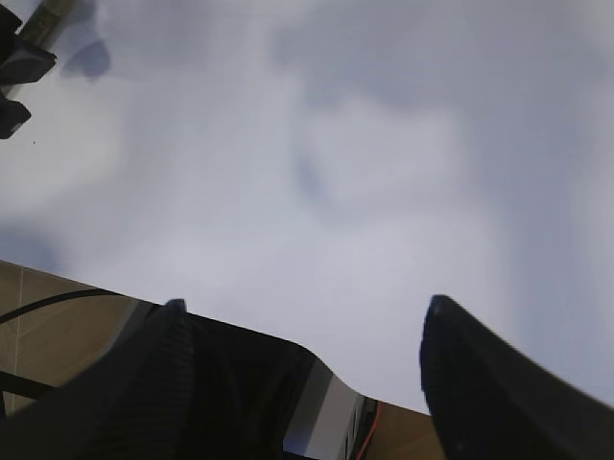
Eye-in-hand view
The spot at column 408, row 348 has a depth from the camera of 32.3 cm.
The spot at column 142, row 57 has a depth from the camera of 31.7 cm.
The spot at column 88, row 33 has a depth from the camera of 32.0 cm.
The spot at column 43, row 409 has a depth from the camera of 7.2 cm.
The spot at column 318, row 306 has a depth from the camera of 32.9 cm.
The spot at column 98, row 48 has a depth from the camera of 32.1 cm.
